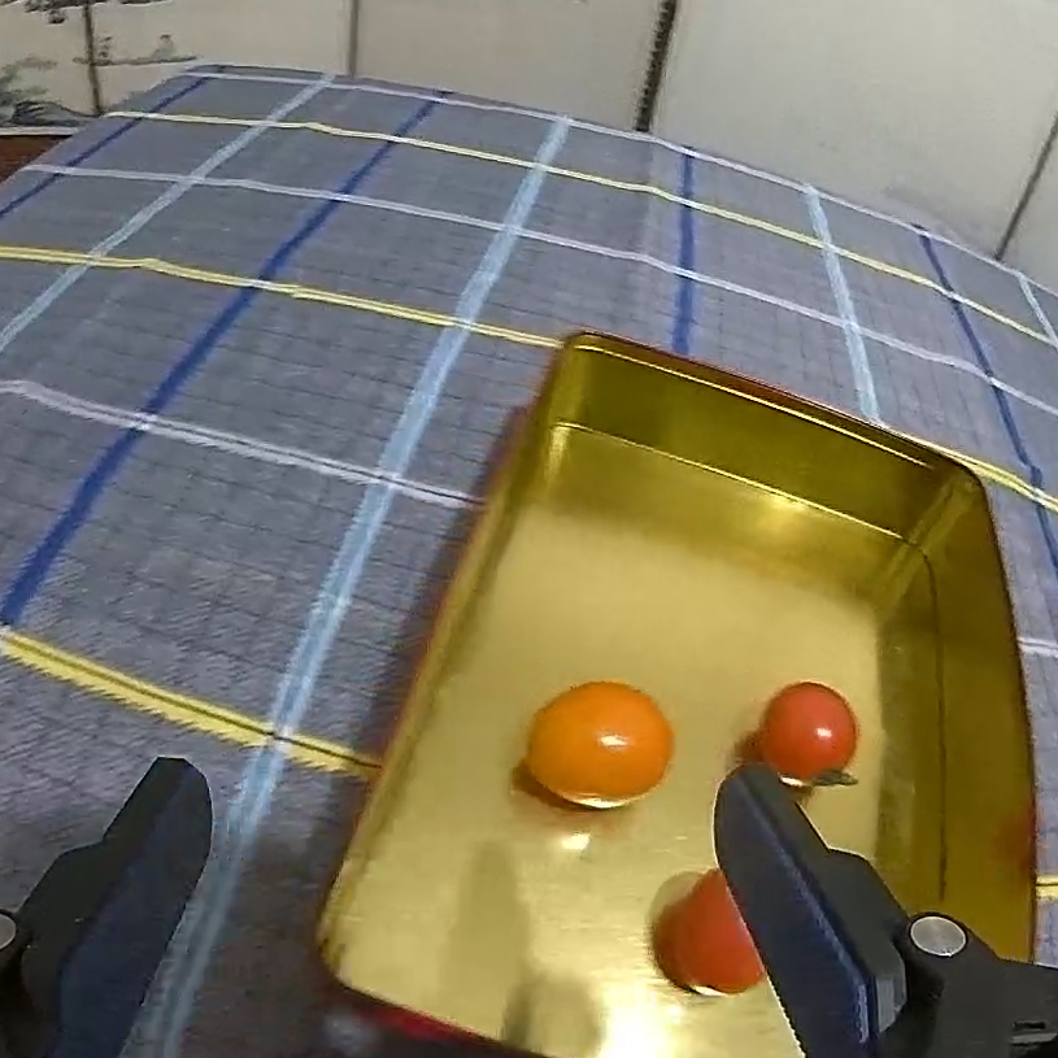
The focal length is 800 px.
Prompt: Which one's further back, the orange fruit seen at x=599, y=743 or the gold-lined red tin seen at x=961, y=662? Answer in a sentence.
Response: Seen from the camera, of the orange fruit seen at x=599, y=743 and the gold-lined red tin seen at x=961, y=662 the further one is the gold-lined red tin.

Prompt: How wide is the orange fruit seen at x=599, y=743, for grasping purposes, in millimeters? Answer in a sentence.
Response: The real-world width of the orange fruit seen at x=599, y=743 is close to 39 mm.

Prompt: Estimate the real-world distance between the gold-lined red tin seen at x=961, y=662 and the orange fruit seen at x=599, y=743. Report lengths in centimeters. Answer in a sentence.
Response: As the crow flies, the gold-lined red tin seen at x=961, y=662 to the orange fruit seen at x=599, y=743 is 15.0 cm.

